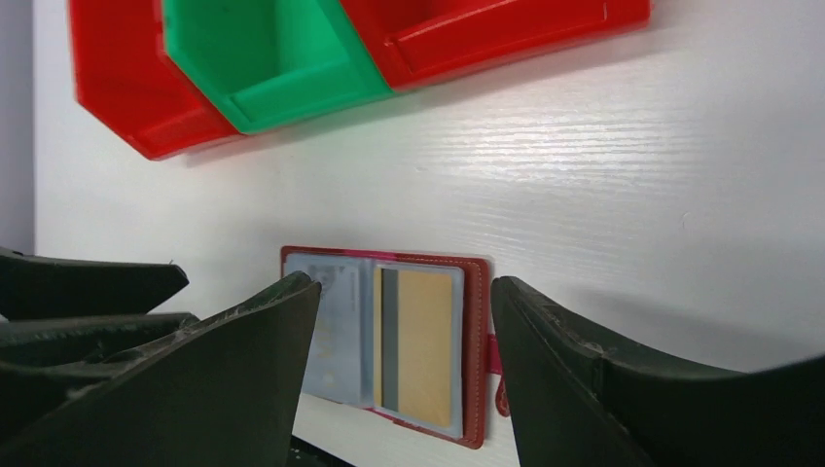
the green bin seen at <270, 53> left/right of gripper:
left
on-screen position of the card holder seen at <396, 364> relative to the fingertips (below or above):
below
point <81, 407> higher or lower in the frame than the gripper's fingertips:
lower
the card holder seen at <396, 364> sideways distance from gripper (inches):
left by 0.2
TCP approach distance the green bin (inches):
7.9
